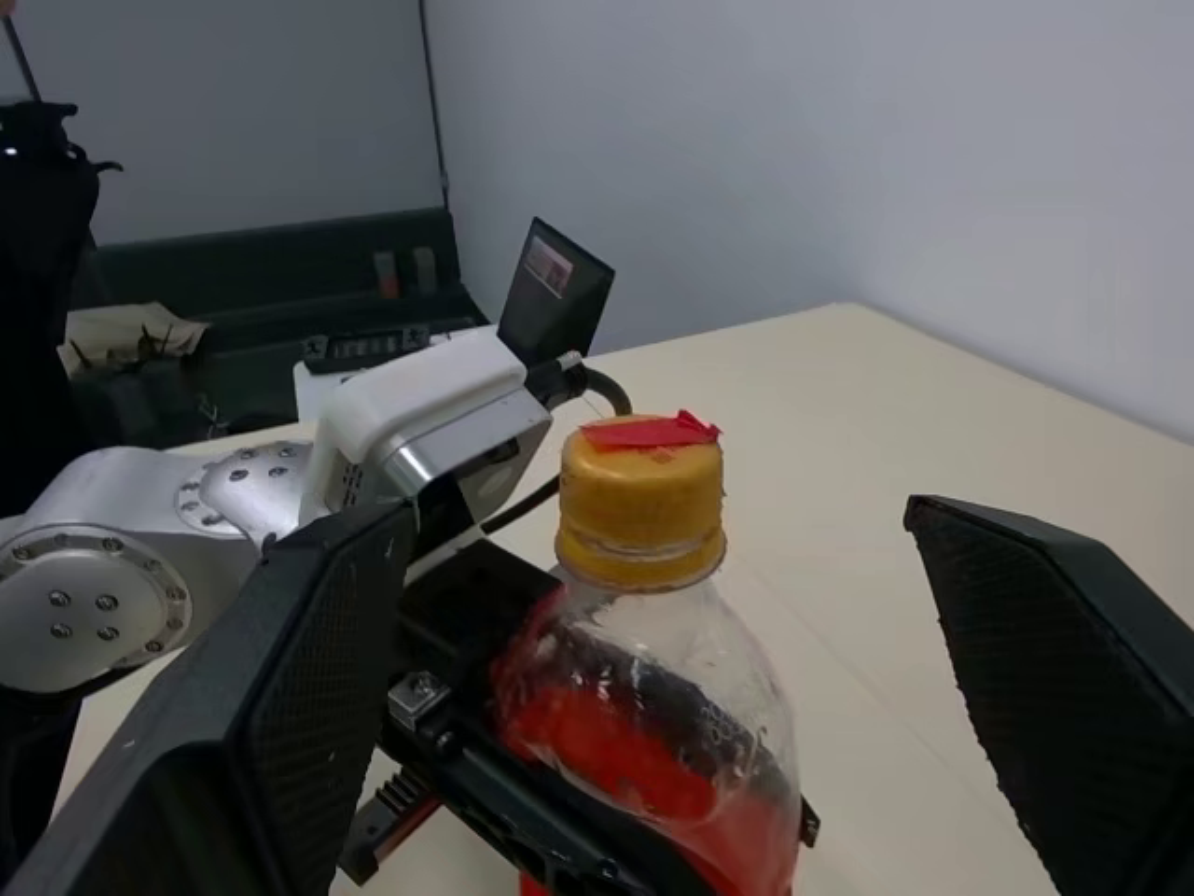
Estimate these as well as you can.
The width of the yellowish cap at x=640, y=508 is 26 millimeters.
